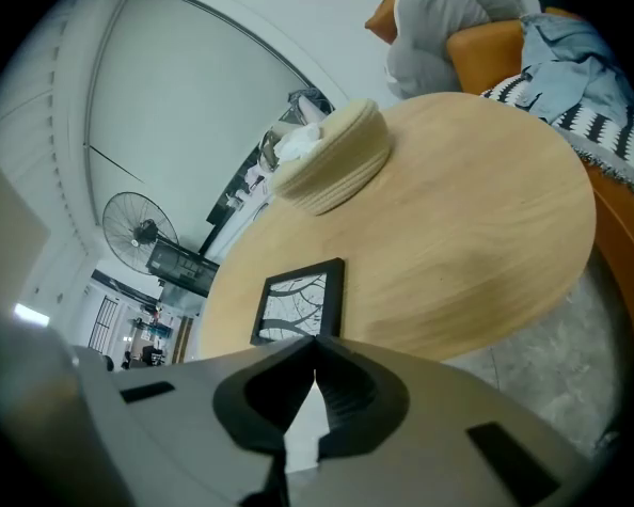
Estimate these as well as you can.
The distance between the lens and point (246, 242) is 51 cm.
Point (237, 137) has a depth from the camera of 107 cm.
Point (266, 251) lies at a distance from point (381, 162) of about 29 cm.
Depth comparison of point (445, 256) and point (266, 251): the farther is point (266, 251).
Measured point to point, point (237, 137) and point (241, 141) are 5 cm apart.
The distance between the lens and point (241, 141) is 111 cm.
